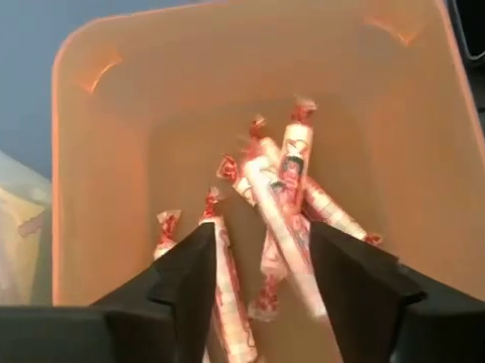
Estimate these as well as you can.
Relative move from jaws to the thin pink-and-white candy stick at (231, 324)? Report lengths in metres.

0.010 meters to the left, 0.046 meters down and 0.012 meters forward

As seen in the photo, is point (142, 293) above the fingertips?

no

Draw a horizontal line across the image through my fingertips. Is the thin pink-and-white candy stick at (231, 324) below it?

yes

